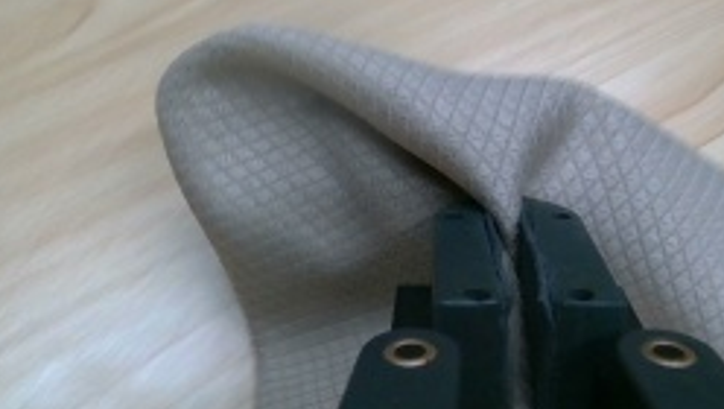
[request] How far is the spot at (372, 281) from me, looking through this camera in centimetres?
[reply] 12.1 cm.
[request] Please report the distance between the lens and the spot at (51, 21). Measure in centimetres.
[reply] 18.0 cm.
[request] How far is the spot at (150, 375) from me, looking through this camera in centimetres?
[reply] 13.4 cm.
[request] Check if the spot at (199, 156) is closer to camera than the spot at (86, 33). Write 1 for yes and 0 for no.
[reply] 1
